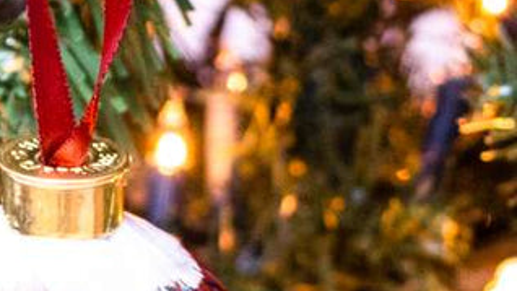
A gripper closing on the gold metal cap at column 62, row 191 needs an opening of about 2.2 centimetres.
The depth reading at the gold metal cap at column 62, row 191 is 28.9 centimetres.
